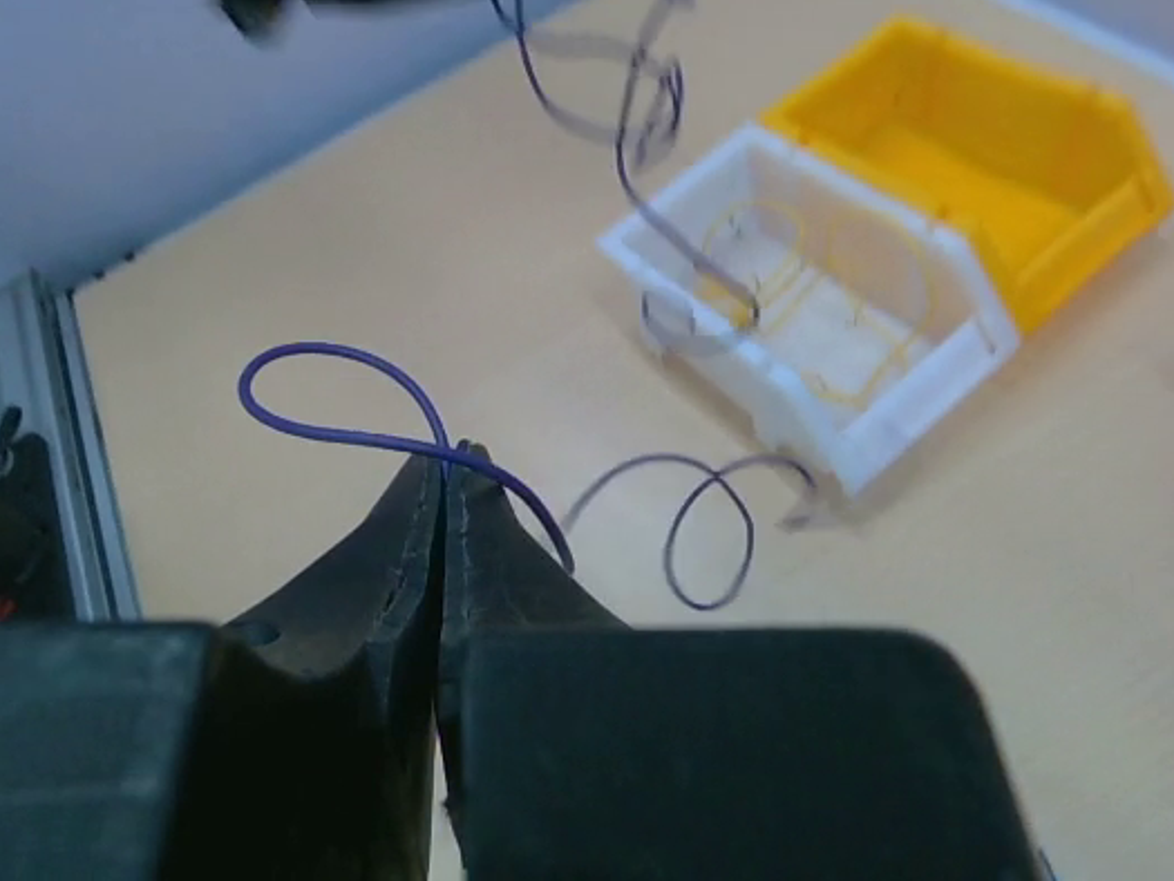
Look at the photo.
### What's the distance from my viewpoint to the yellow bin at (1032, 159)? (in cm) Tell me briefly.
50.1 centimeters from the camera.

### What's the physical length of the white bin at (884, 327)? (in cm) Tell me briefly.
I'd guess 18.7 centimeters.

### is the white bin at (884, 327) thinner than 8.9 centimeters across
no

